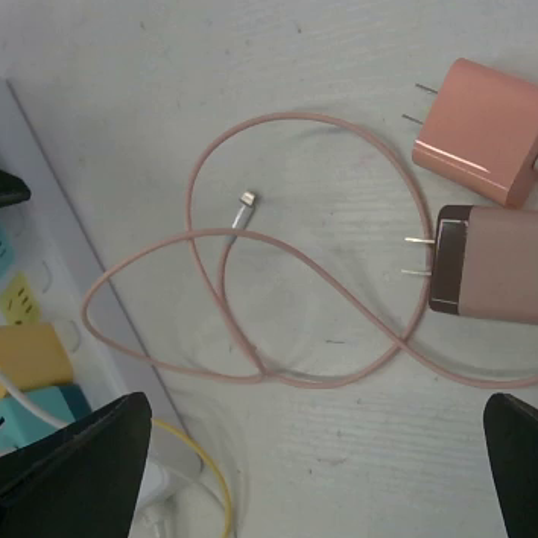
Would you need to subtract from the yellow outlet at (17, 303)'s x-coordinate to reach the centre's x?
=> no
Which thirds line would the yellow outlet at (17, 303) have to cross the centre of the frame to reach: left or right?
=> right
Sorting the image centre and the yellow plug at (28, 354) by x ascending, which comes first, the centre or the object?
=> the object
